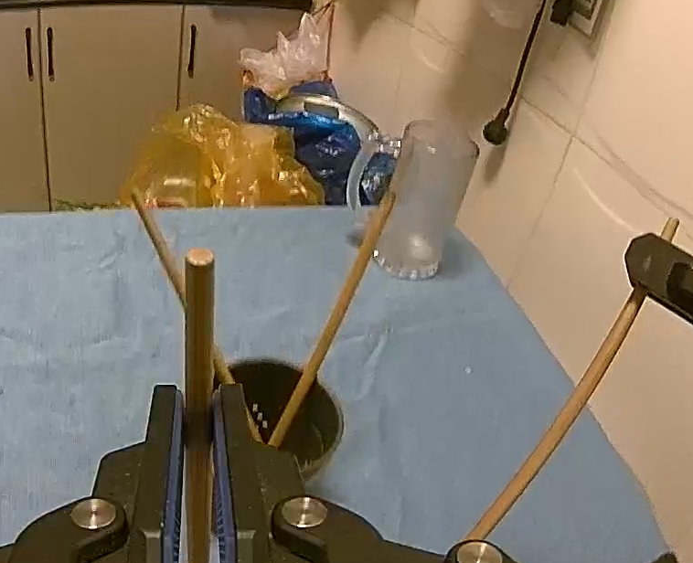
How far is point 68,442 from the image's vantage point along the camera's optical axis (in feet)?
1.145

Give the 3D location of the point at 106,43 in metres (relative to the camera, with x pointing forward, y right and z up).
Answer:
(1.214, -0.571, 0.598)

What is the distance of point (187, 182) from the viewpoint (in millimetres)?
813

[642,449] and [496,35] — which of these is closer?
[642,449]

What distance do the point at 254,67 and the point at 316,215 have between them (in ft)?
2.406

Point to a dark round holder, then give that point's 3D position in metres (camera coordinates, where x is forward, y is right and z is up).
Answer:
(309, 425), at (0.335, -0.020, -0.087)

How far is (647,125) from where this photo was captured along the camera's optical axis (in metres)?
0.566

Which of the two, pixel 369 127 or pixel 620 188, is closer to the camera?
pixel 620 188

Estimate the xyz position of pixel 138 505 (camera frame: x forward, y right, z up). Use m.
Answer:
(0.079, -0.031, -0.036)

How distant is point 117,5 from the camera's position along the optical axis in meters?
1.166

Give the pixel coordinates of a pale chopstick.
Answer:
(570, 416)

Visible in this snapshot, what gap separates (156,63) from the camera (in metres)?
1.305

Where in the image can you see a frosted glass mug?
(423, 206)

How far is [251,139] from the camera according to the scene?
0.964 m

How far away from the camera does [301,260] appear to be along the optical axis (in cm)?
58.4

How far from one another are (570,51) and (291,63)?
72.2 cm

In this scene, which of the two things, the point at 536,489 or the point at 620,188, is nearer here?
the point at 536,489

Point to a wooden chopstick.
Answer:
[199, 324]

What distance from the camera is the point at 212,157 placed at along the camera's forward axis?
776 mm

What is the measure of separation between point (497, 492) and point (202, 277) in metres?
0.392

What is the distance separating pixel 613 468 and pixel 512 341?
0.561ft
